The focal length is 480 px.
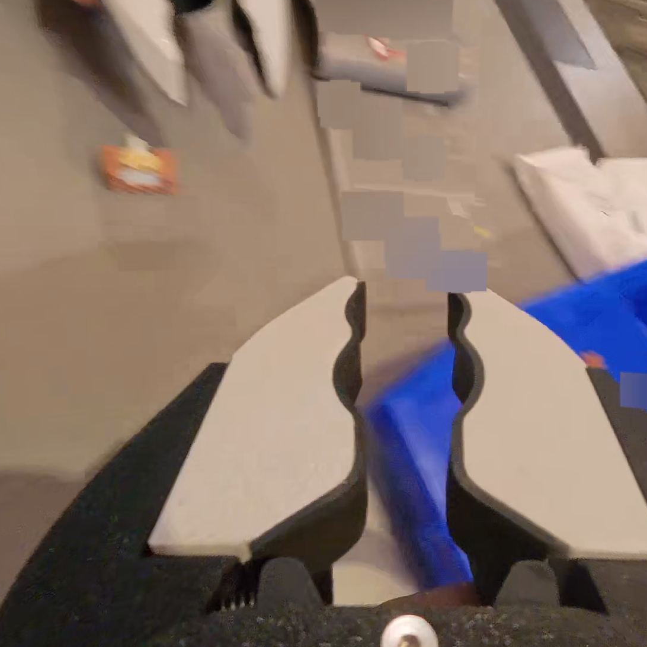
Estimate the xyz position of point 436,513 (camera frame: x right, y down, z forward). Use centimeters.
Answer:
(5.2, 8.5, 20.6)

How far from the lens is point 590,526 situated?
2.38 inches

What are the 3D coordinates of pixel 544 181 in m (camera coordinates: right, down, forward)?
(0.183, -0.116, 0.363)

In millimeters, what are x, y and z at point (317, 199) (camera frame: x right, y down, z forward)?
(1, -81, 316)

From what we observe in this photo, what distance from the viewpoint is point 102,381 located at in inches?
9.38

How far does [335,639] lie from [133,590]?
0.026m

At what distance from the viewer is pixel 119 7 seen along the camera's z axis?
23.6 centimetres

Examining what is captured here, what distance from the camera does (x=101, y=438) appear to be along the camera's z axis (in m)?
0.229

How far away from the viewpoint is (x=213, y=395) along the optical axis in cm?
9.1

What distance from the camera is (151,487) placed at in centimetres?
7.6

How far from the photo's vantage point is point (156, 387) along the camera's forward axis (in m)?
0.243

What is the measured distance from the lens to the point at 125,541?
0.069 meters

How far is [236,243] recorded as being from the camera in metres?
0.286
